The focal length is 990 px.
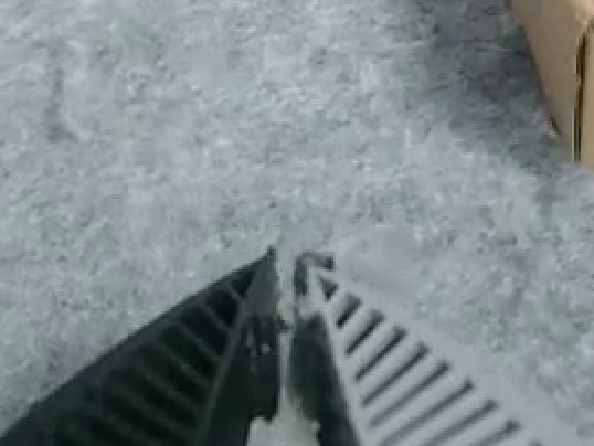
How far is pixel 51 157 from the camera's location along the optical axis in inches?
11.07

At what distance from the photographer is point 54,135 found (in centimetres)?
28.7

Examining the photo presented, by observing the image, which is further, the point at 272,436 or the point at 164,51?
the point at 164,51

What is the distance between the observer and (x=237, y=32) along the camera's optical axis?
0.30 meters

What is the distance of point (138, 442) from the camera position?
0.321ft

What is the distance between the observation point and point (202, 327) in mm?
122

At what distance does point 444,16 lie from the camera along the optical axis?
0.932ft

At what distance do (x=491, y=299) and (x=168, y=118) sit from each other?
108 mm

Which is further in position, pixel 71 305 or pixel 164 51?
pixel 164 51

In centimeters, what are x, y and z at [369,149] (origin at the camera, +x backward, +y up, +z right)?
(-26.0, 1.9, 1.9)

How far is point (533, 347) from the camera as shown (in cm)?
21.6

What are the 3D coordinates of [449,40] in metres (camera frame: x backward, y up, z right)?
(-0.278, 0.052, 0.043)

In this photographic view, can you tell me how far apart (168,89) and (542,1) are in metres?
0.11

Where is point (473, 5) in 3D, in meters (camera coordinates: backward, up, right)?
(-0.285, 0.063, 0.052)

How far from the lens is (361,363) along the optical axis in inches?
4.29

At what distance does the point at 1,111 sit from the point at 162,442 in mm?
218

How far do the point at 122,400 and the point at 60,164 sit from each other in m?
0.18

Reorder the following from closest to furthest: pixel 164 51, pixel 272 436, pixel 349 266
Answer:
pixel 272 436 → pixel 349 266 → pixel 164 51

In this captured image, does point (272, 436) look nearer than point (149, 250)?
Yes

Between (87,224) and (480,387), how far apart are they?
177 millimetres

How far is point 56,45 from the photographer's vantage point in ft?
1.02

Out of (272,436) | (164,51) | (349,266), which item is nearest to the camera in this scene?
(272,436)

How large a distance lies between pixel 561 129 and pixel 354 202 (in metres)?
0.06
